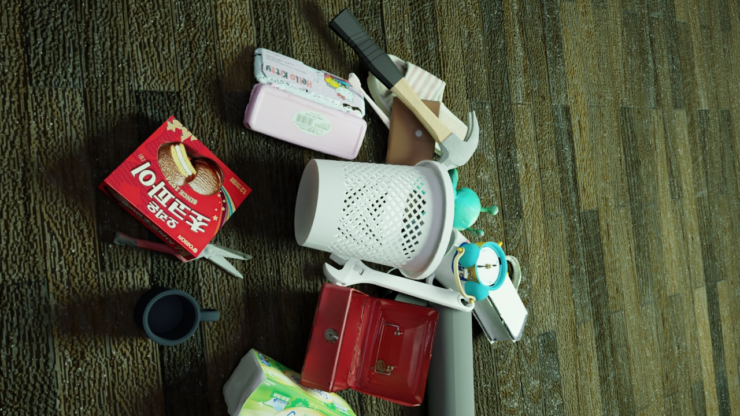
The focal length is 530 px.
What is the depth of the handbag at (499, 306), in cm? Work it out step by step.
Opposite edges: (506, 256), (519, 339)
Real span: about 16.6 cm
Apparent span = sqrt((519 - 506)^2 + (339 - 256)^2) = 84 px
Depth = focal length * real span / apparent span = 530 * 16.6 / 84 = 104.7 cm
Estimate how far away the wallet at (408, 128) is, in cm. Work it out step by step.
Opposite edges: (422, 101), (416, 163)
Real span: about 11.2 cm
Apparent span = sqrt((422 - 416)^2 + (163 - 101)^2) = 62 px
Depth = focal length * real span / apparent span = 530 * 11.2 / 62 = 95.7 cm
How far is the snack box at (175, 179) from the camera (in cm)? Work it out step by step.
Opposite edges: (135, 150), (221, 227)
Real span: about 16.2 cm
Apparent span = sqrt((221 - 135)^2 + (227 - 150)^2) = 115 px
Depth = focal length * real span / apparent span = 530 * 16.2 / 115 = 74.7 cm
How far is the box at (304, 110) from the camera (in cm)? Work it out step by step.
Opposite edges: (252, 88), (367, 125)
Real span: about 19.4 cm
Apparent span = sqrt((367 - 252)^2 + (125 - 88)^2) = 121 px
Depth = focal length * real span / apparent span = 530 * 19.4 / 121 = 85.0 cm
